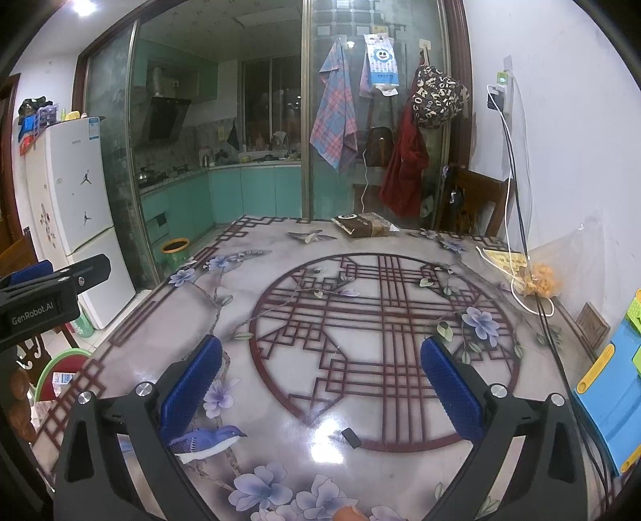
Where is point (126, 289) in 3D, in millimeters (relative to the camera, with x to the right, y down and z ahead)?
(-1542, 149, 1497)

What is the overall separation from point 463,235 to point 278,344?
0.666 metres

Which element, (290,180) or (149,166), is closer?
(149,166)

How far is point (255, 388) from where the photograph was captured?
10.02 inches

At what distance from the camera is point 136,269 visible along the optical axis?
64.60 inches

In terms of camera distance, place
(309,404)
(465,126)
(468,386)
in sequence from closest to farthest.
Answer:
(468,386) < (309,404) < (465,126)

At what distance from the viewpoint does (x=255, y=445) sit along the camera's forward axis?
0.192 meters

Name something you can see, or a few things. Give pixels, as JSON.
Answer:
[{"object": "ceiling light", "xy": [85, 7]}]

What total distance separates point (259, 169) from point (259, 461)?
9.022 ft

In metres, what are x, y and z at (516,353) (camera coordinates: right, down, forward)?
(0.300, 0.128, 0.274)

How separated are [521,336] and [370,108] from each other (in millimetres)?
1063

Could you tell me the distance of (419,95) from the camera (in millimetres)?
743

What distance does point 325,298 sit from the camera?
411 mm

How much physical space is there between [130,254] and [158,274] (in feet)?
1.029

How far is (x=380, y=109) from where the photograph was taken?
0.934m

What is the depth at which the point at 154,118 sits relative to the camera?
173.4 centimetres

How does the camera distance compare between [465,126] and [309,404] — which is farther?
[465,126]

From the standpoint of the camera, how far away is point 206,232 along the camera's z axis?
272.3 cm
